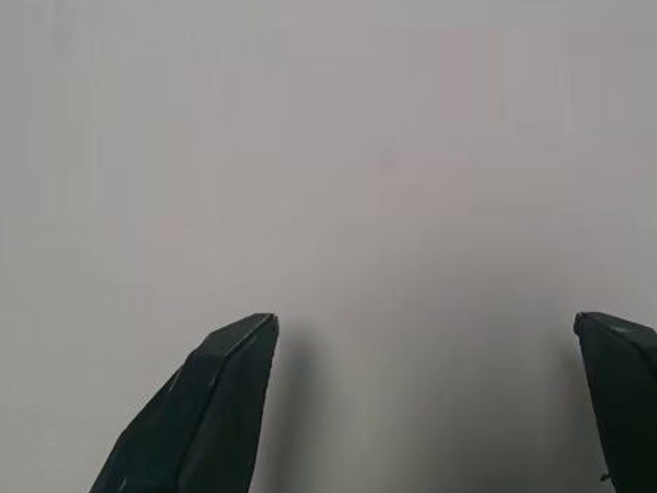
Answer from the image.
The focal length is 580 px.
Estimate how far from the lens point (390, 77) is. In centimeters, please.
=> Roughly 15.5 cm.
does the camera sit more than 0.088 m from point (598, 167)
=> Yes.
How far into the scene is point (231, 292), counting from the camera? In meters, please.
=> Roughly 0.143 m.
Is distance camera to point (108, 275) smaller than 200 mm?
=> Yes.
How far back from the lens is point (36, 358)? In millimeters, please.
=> Roughly 137 mm.
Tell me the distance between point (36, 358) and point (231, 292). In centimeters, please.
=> Roughly 4.7 cm.
